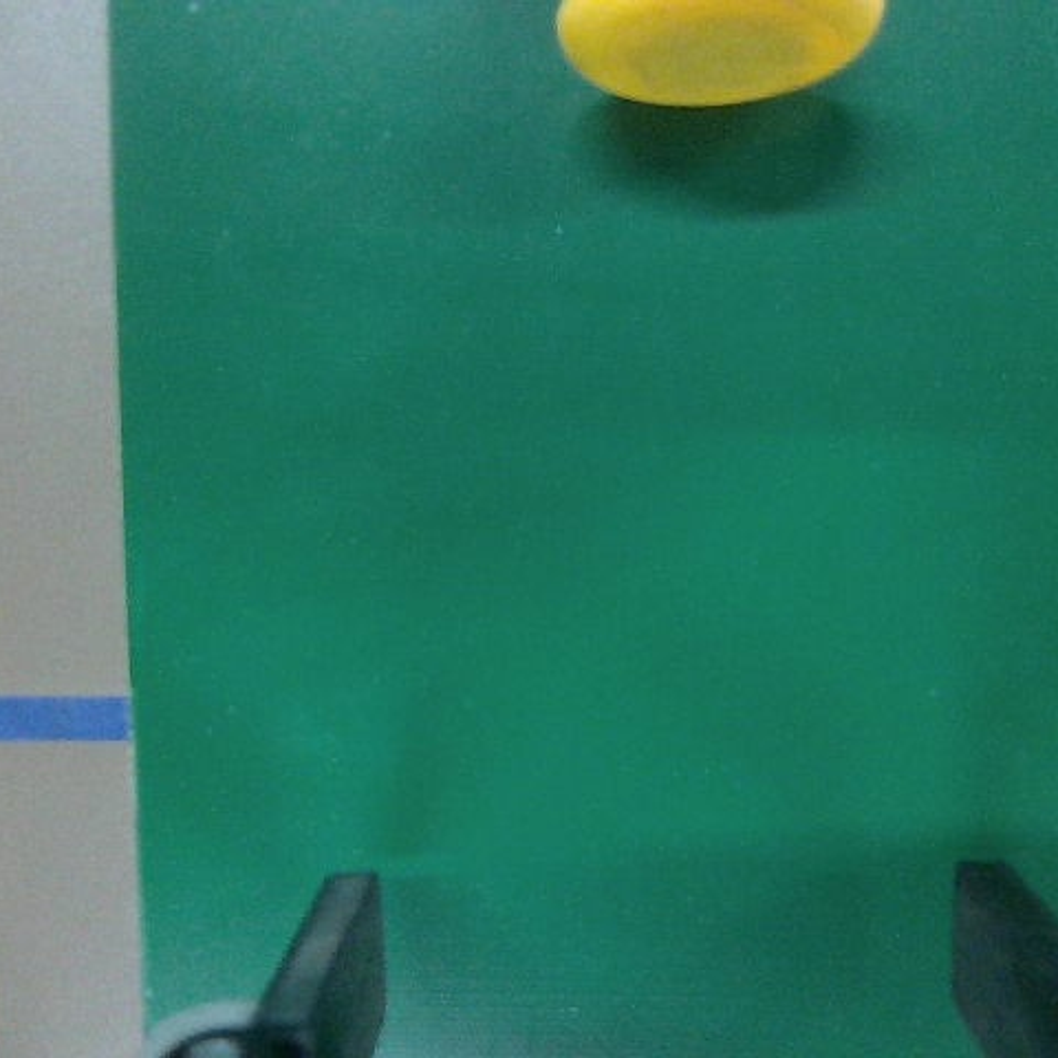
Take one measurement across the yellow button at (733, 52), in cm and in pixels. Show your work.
Physical size ≈ 3.6 cm
Edge pixels: (565, 52), (858, 52)
Size in the image = 858 - 565 = 293 px
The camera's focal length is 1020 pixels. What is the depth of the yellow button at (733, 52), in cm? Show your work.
Depth = focal length × physical size / size in the image = 1020 × 3.6 / 293 = 12.5 cm
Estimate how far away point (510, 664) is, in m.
0.148
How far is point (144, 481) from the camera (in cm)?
14.3
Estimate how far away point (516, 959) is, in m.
0.155
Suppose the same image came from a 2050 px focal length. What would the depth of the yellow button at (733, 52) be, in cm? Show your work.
Depth = focal length × physical size / size in the image = 2050 × 3.6 / 293 = 25.2 cm
